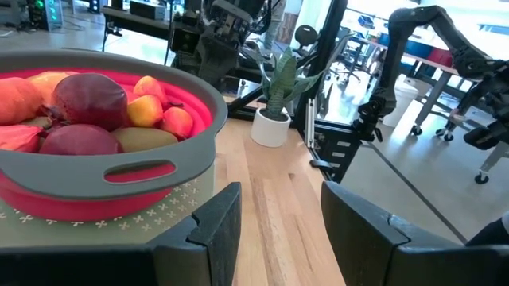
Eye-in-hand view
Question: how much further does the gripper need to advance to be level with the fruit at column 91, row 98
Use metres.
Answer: 0.084 m

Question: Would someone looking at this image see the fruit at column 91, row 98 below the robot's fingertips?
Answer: no

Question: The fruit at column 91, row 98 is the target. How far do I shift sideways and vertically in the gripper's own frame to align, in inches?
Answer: 5.0 in left, 1.0 in up

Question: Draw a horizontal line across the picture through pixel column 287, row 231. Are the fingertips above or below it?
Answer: above

